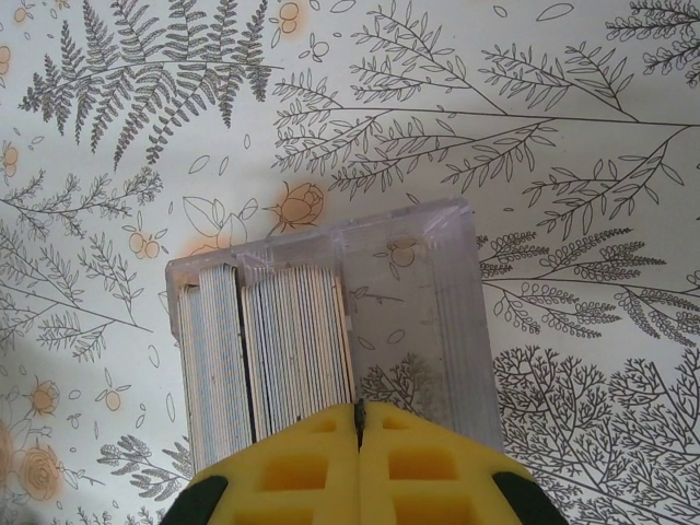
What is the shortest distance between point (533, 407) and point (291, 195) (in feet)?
0.395

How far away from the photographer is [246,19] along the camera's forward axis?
18.7cm

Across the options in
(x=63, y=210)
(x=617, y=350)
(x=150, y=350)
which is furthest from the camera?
(x=63, y=210)

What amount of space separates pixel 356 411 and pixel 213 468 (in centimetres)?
2.9

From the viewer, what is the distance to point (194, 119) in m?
0.195

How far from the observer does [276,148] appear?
0.180 m

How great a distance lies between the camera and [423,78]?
0.160m

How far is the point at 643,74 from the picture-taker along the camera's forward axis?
13.6 cm

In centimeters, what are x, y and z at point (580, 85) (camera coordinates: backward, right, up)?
(-14.2, 7.6, 5.9)

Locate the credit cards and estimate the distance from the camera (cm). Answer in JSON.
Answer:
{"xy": [275, 362], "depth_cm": 11.1}

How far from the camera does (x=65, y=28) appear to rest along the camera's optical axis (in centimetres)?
22.5

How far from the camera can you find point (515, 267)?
147 mm

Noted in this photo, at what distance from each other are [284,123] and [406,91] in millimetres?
52

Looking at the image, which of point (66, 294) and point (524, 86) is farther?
point (66, 294)

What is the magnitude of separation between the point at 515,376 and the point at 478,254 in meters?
0.044

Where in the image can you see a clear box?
[421,284]

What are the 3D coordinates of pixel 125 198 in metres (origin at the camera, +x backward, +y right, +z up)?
(-0.207, -0.111, 0.031)

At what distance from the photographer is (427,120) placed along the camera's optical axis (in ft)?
0.522

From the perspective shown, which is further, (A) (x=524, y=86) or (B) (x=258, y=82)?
(B) (x=258, y=82)
